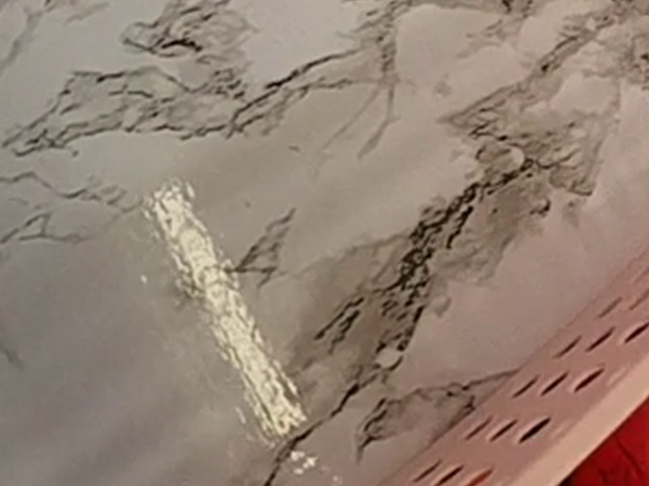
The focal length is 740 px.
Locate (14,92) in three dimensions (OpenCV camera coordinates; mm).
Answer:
(-79, -40, 175)

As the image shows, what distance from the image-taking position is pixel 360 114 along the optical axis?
192mm

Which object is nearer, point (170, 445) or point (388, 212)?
point (170, 445)

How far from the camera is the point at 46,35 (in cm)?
18.0

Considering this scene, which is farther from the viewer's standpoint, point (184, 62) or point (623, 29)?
point (623, 29)

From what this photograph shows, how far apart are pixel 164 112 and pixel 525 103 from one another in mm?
100

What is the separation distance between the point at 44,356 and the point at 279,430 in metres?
0.060

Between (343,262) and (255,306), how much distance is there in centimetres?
2.5

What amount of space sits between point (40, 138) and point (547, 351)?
0.456 feet

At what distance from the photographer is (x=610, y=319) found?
0.153m

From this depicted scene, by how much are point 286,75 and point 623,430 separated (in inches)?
4.72

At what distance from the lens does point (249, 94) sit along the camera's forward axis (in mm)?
187

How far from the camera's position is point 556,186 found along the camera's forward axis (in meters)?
0.200

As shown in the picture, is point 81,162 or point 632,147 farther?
point 632,147

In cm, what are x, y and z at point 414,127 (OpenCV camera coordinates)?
(2.4, -3.1, 19.5)

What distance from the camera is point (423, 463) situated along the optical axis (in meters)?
0.163

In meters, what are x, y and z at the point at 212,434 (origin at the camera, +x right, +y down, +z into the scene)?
(-0.026, 0.046, 0.171)

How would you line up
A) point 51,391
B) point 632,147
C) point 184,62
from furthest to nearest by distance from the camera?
1. point 632,147
2. point 184,62
3. point 51,391

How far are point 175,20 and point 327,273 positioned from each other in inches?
3.07

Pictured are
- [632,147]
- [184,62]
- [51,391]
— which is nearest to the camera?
[51,391]

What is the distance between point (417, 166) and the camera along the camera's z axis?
0.193 m

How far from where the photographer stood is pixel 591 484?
5.47 inches

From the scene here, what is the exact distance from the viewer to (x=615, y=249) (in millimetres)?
201
